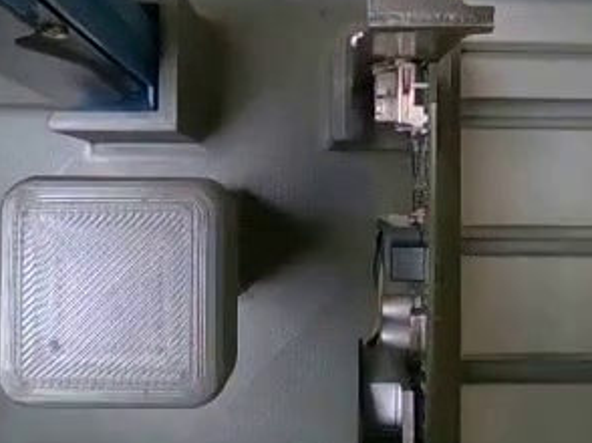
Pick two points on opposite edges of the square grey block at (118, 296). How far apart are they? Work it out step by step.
Actual size ≈ 2.8 cm
Edges: (118, 180), (118, 407)
Apparent size = 407 - 180 = 227 px
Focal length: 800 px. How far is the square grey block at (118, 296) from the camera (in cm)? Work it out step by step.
Depth = focal length × actual size / apparent size = 800 × 2.8 / 227 = 9.9 cm
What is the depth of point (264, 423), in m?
0.24
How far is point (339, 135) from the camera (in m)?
0.21
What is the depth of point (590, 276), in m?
0.25
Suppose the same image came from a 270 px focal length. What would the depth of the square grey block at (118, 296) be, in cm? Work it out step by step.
Depth = focal length × actual size / apparent size = 270 × 2.8 / 227 = 3.3 cm
